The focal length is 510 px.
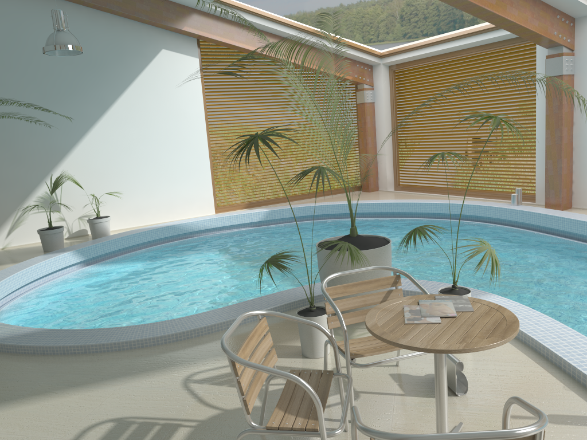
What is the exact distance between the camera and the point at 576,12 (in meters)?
7.84

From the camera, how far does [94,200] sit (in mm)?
9683

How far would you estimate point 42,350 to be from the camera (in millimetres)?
4180

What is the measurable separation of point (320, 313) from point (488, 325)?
5.26 feet

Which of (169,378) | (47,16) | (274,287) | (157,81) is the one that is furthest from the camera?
(157,81)

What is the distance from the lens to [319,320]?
3660 mm

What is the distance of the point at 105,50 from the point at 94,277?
14.8 feet

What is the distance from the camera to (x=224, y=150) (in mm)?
18552

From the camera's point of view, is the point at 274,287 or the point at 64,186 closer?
the point at 274,287

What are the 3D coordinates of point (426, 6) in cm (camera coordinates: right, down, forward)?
(430, -692, 1647)

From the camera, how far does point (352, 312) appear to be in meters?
3.21

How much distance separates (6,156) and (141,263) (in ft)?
10.5

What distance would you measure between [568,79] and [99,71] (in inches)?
321

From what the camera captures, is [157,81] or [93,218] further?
[157,81]

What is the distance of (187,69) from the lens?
407 inches

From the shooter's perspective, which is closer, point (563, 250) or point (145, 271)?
point (563, 250)

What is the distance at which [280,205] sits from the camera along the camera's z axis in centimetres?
1159

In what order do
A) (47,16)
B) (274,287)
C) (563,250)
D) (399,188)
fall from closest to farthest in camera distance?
(274,287), (563,250), (47,16), (399,188)

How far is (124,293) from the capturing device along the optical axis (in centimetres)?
665

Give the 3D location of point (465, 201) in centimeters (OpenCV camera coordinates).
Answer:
(327, -36, 969)

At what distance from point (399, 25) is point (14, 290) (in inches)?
565

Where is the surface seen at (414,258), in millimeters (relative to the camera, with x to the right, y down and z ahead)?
(1709, 548, 7198)

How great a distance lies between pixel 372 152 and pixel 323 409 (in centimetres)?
1070
